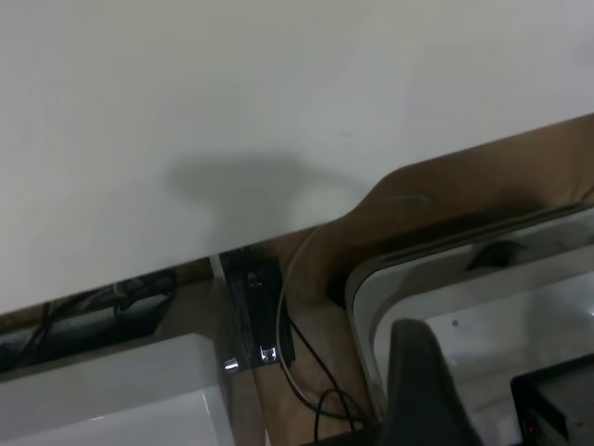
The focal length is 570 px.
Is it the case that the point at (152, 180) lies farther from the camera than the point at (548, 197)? nope
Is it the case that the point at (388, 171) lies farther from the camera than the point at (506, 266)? nope
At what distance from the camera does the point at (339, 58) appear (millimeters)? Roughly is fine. 412
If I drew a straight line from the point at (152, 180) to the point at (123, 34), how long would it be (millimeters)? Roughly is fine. 102
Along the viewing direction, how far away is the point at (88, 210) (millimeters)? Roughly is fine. 414
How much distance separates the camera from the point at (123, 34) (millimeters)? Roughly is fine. 399
